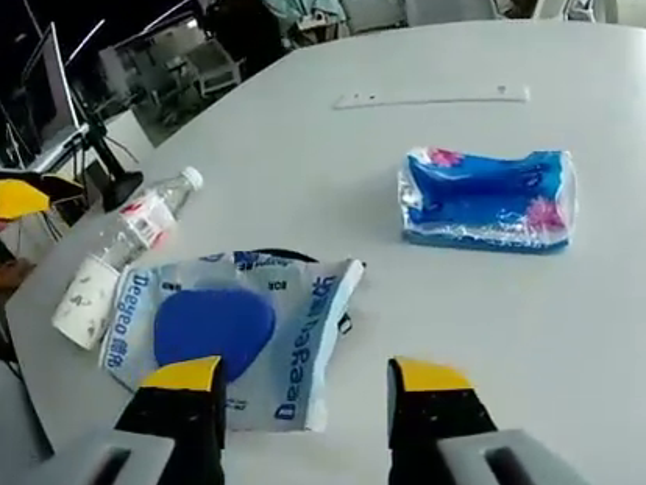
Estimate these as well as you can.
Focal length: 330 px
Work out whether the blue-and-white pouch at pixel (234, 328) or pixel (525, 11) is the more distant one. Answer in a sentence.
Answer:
Pixel (525, 11) is more distant.
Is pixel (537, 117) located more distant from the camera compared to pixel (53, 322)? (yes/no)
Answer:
yes
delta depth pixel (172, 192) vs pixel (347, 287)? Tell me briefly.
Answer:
0.182 m farther.
